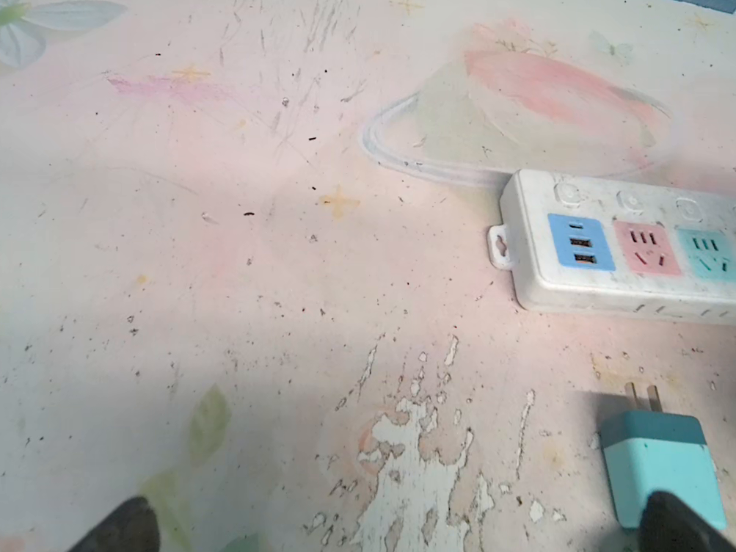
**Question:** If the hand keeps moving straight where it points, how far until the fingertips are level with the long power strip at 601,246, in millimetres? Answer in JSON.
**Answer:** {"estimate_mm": 180}

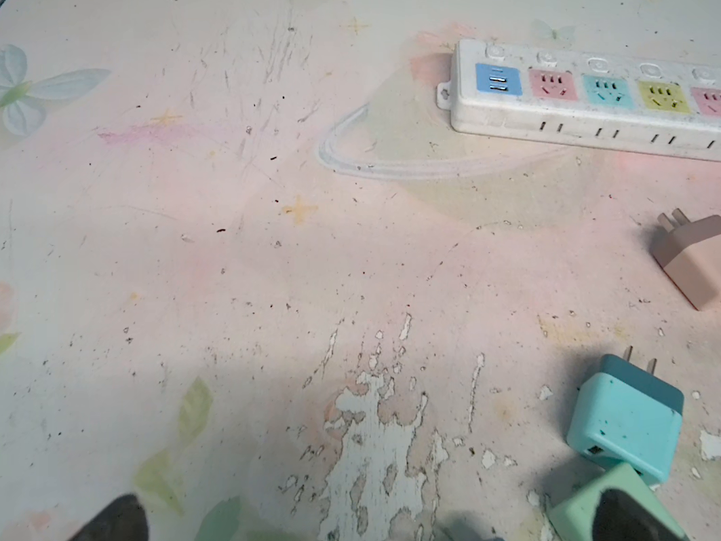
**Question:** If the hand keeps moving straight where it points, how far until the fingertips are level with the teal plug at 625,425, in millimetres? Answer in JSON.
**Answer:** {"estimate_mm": 89}

